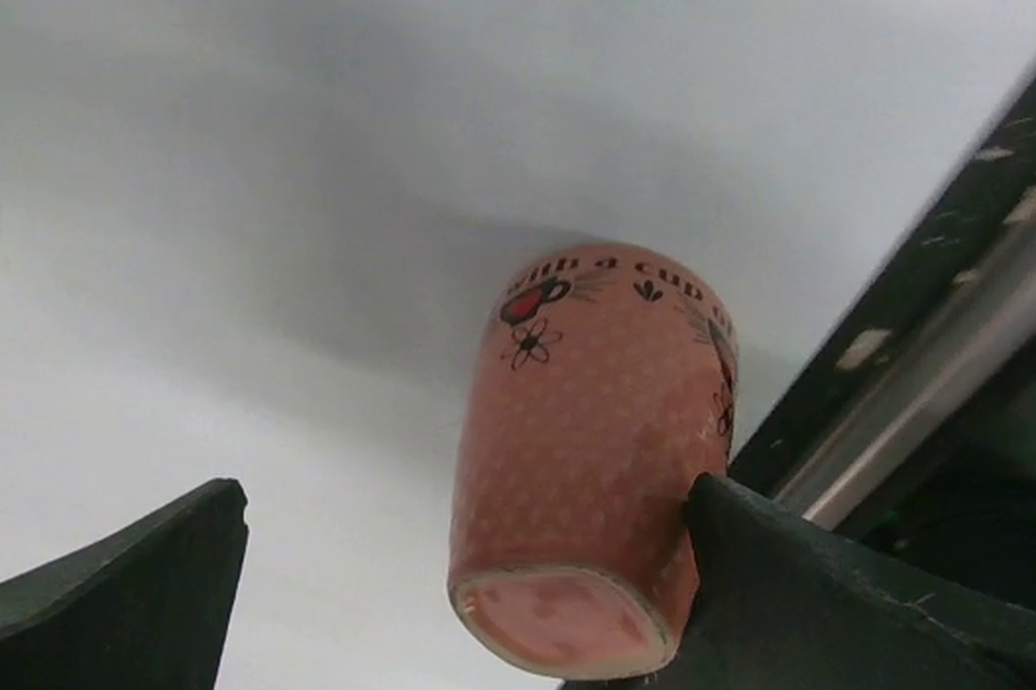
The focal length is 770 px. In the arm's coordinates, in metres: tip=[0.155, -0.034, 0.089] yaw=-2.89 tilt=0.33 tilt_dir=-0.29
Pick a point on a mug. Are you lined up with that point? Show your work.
Mug: pixel (602, 405)
Spot straight below the gripper: (488, 440)
Gap right in the picture ~ 0.022 m
Gap up in the picture ~ 0.009 m
Picture right, in the arm's axes = (cos(yaw), sin(yaw)) = (cos(-2.89), sin(-2.89)) = (-0.969, -0.249)
Picture up, in the arm's axes = (-sin(yaw), cos(yaw)) = (0.249, -0.969)
Move = gap right * picture right + gap up * picture up = 0.022 * (-0.969, -0.249) + 0.009 * (0.249, -0.969) = (-0.019, -0.014) m
Target = tip + move = (0.155, -0.034) + (-0.019, -0.014) = (0.136, -0.048) m
Distance to move = sqrt((-0.019)**2 + (-0.014)**2) = 0.024 m
Lined up (within 0.02 m)? 0.024 >= 0.02, so no
